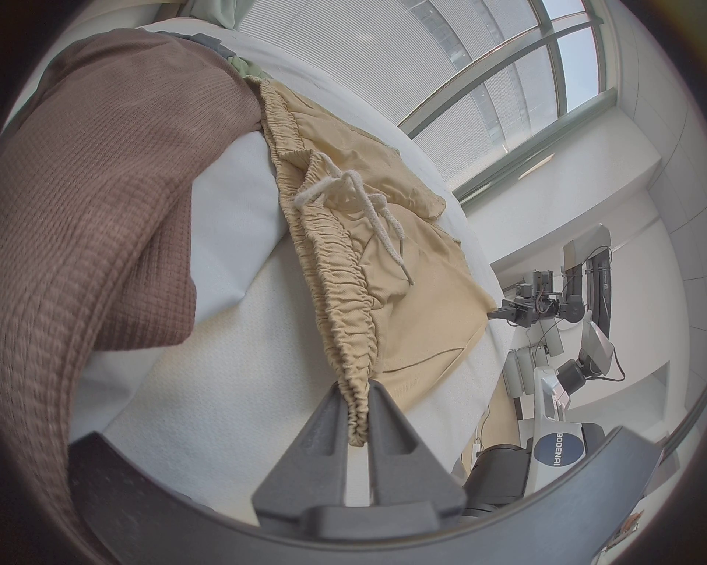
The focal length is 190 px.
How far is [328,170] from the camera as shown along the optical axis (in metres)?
0.118

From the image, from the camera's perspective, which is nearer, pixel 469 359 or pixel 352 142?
pixel 352 142

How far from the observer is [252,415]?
7.6 cm

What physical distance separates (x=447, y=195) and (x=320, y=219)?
105.9cm

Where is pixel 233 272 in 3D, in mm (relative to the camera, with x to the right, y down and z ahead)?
(-65, -6, 94)

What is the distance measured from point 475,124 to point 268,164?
1.941 m

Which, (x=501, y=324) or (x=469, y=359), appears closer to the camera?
(x=469, y=359)

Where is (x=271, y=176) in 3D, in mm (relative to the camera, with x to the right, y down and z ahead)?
(-61, -80, 125)

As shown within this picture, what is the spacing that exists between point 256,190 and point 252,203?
0.012 meters

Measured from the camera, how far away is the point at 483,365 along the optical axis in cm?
29.8

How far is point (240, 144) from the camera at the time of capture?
0.346 ft

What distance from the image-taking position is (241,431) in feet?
0.226

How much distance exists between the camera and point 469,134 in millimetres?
1236

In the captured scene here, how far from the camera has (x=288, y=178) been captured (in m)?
0.127

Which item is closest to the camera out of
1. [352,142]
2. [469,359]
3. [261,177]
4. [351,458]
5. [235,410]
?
[235,410]

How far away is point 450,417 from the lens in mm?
174

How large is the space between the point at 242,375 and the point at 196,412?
0.029 meters

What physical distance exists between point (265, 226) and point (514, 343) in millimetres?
3018

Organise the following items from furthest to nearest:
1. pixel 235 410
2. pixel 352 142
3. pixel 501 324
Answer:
pixel 501 324 > pixel 352 142 > pixel 235 410

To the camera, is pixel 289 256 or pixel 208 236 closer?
pixel 208 236

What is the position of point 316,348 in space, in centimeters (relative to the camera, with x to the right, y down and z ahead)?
(-2.4, 4.2, 11.6)

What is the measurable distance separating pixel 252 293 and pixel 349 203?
8.6 cm

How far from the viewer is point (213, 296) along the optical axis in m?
0.076
